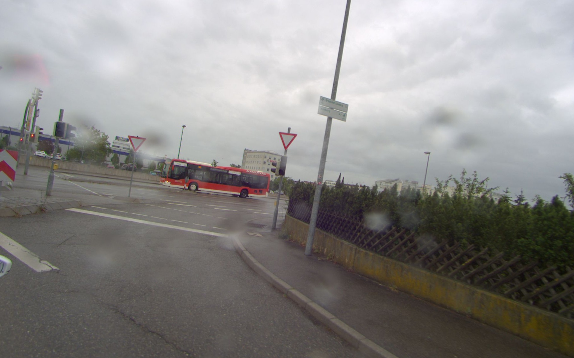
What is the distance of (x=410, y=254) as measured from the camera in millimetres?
5200

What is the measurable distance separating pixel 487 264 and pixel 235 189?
30.0m

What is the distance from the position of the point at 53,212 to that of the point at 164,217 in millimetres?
3324

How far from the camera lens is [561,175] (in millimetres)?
7238

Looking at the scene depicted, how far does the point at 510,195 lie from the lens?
113 feet

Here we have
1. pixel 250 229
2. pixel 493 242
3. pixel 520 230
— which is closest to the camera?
pixel 520 230

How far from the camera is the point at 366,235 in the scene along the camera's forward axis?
6.29m

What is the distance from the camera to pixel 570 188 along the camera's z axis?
7302mm

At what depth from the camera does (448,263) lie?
15.1 ft

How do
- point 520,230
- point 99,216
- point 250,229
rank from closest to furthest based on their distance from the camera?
point 520,230 < point 99,216 < point 250,229

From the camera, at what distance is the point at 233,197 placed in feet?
109

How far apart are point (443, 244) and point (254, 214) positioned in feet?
49.9

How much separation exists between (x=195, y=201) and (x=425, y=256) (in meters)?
18.5

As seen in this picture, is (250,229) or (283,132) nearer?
(250,229)

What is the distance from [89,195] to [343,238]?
12958 mm

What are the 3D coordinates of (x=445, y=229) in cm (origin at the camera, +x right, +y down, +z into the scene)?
(256, 67, 479)

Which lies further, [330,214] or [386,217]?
[330,214]

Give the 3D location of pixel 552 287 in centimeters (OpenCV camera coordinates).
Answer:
(322, 118, 360)

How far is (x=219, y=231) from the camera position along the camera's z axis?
32.6 feet

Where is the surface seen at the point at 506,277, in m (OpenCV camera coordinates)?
(3.18, 1.27, 4.30)

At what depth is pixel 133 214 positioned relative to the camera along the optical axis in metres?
10.3

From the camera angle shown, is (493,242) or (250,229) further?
(250,229)

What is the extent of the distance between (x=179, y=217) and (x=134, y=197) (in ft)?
21.6
